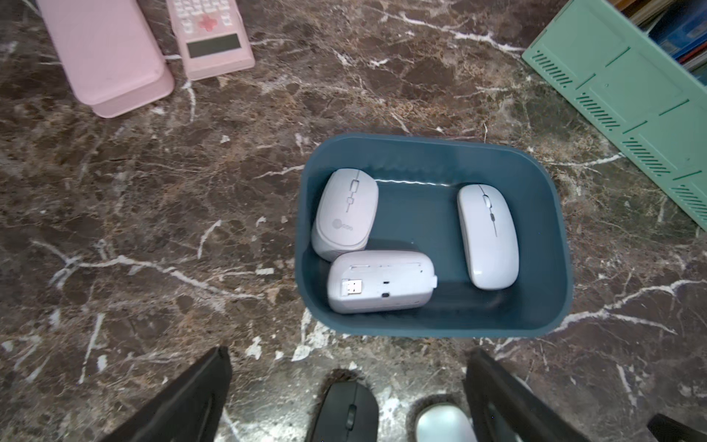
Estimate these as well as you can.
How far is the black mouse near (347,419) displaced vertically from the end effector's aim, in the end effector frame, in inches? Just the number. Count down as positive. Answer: +6.2
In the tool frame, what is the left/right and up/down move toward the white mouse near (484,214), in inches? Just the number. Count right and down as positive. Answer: (+6.0, +1.1)
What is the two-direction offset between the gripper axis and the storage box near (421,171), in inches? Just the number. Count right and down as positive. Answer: (+3.4, -0.3)
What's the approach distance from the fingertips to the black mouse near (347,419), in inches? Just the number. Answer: 2.3
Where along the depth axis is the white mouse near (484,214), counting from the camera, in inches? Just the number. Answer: 10.6
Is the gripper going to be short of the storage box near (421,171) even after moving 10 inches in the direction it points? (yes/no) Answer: No.
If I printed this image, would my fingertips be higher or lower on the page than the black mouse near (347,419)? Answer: Higher.
